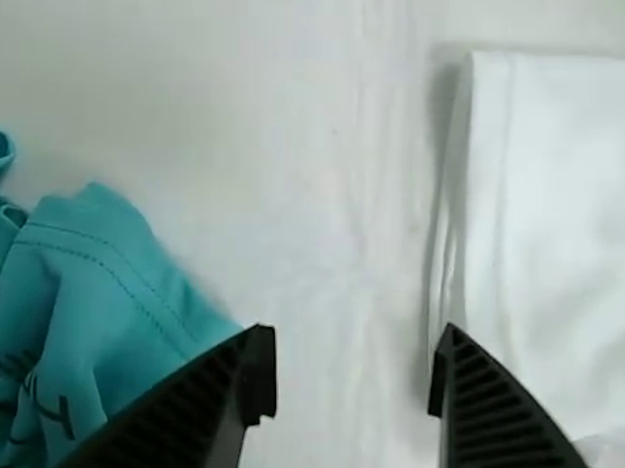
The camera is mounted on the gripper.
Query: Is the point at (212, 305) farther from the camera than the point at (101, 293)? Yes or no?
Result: yes
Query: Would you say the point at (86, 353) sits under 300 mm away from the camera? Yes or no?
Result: yes
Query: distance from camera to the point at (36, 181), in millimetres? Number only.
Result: 220
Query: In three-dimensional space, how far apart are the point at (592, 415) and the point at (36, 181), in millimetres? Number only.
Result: 216
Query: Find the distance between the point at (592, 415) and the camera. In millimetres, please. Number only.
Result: 221
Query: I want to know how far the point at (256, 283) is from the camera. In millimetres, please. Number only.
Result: 221
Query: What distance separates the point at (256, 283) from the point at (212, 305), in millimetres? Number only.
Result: 18
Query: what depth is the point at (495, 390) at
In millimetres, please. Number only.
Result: 107
